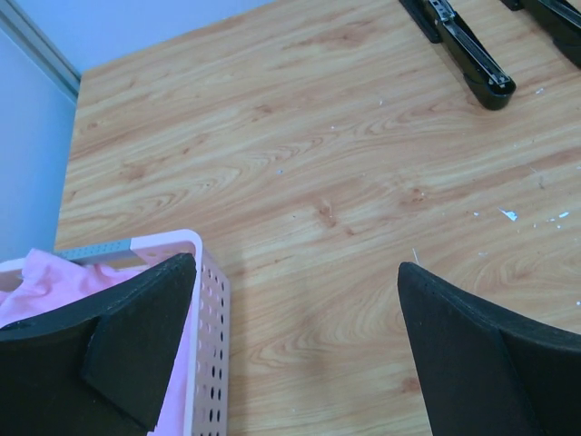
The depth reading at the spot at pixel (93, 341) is 7.9 cm.
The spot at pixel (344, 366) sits 28.9 cm from the camera.
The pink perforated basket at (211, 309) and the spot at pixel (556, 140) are 36.0 cm apart.
